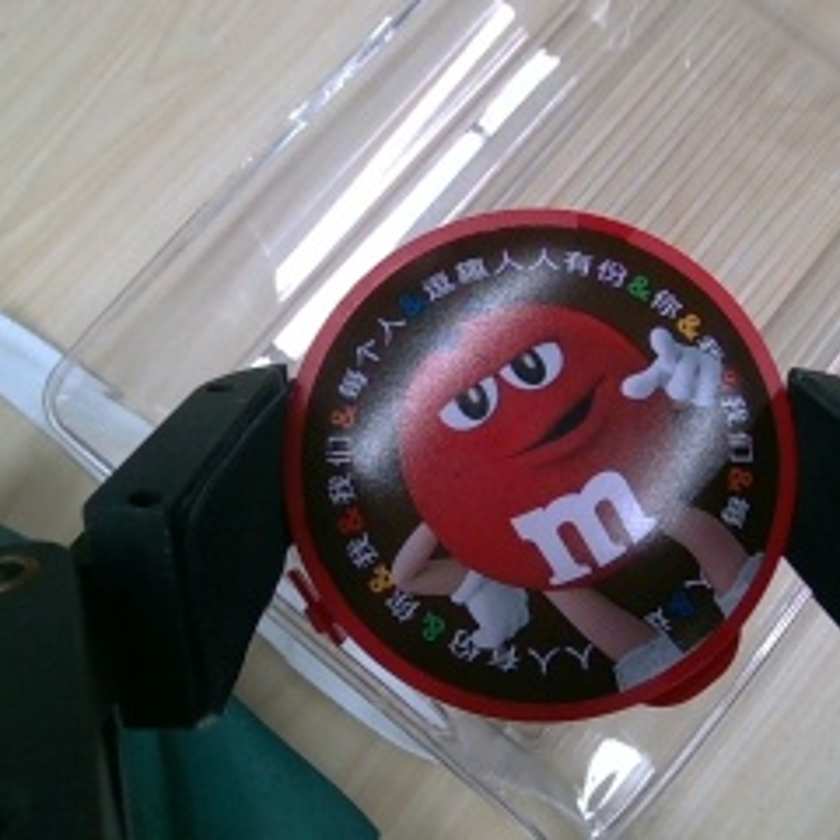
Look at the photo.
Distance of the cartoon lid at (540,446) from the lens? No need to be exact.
3 in
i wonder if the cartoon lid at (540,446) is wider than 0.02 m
yes
